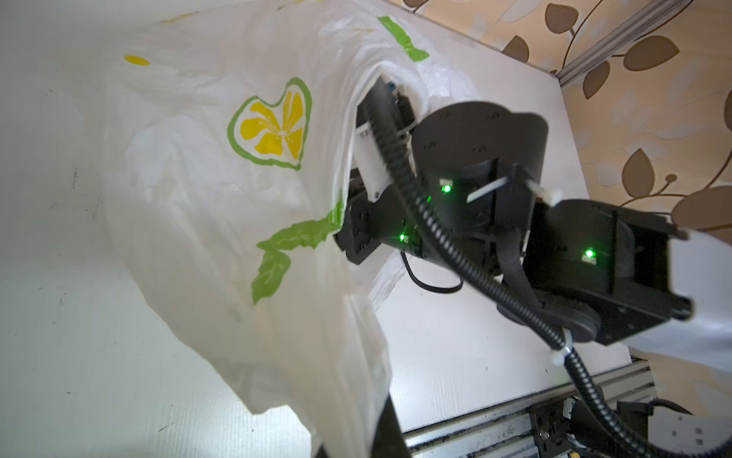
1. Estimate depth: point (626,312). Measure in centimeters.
~12.6 centimeters.
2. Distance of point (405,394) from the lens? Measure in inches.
~13.6 inches.
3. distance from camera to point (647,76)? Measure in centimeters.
~60.7 centimeters.
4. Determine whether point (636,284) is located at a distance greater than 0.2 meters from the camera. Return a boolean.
False
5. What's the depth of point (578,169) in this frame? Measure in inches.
~25.9 inches.
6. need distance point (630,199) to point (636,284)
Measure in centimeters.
~71.8 centimeters.
